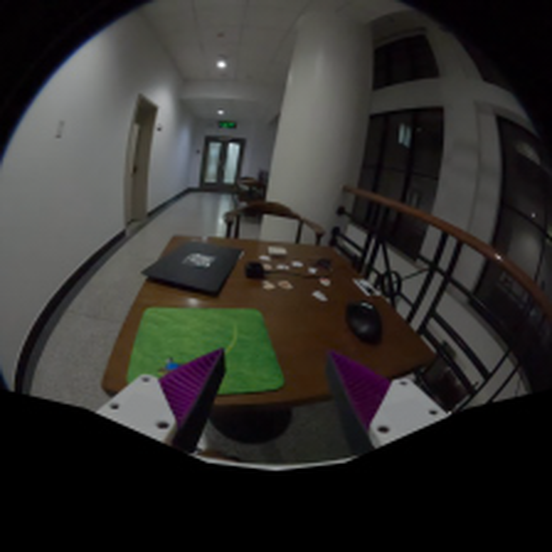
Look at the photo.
> For point (272, 407) and point (346, 385), how much farther from the camera is the first, in centimetres? Digits only.
18.3
> For point (252, 193) and point (119, 223), how much farther from the camera is the first, in centimetres? Digits only.
180.8
> For point (232, 112) and point (365, 430), how much farther from the camera is the first, in centimetres? Digits only.
430.3
> need distance point (119, 223) to point (365, 430)
In centimetres, please. Digits only.
308.5
